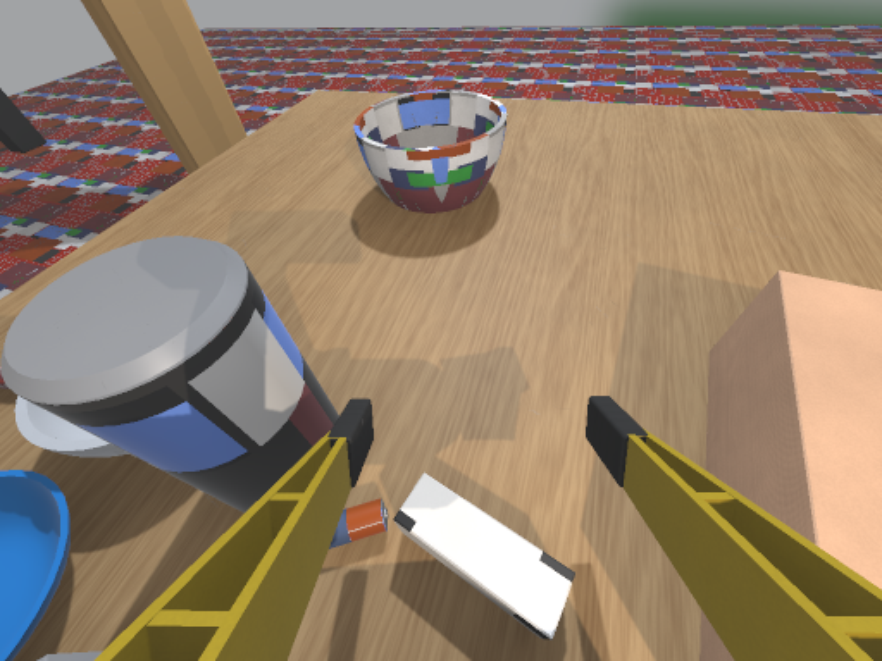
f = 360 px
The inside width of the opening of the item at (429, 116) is 0.13 m.
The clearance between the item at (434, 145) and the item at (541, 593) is 0.23 m.
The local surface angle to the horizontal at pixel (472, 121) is 80 degrees.
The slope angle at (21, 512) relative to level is 39 degrees.
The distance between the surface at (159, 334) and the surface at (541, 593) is 0.15 m.
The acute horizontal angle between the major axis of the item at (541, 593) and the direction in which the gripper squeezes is 33 degrees.
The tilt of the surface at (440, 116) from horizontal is 81 degrees.
